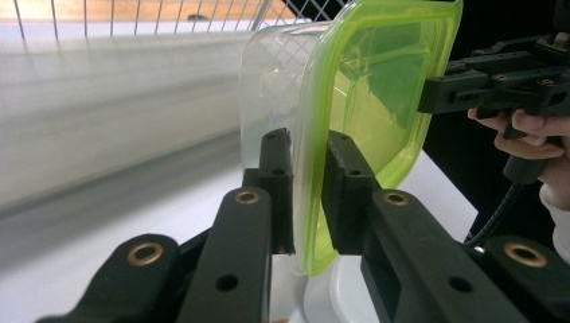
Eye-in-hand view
> the spot at (351, 199) further from lens than the spot at (69, 290)
No
> Find the distance between the spot at (28, 116) and the spot at (92, 195). Give it in millimeters. No need to be exact.
83mm
> Compared with the spot at (530, 74), is the spot at (438, 187) farther from the camera?
Yes
> Which is the far one, the spot at (546, 61) or the spot at (28, 116)?
The spot at (28, 116)
> Estimate how far from the lens the spot at (92, 195) is. Give it in millimeters. No need to be exact.
241mm
> Distance from the spot at (438, 187) to the spot at (351, 199)? Give it in millimeters. No need to be exact.
491mm
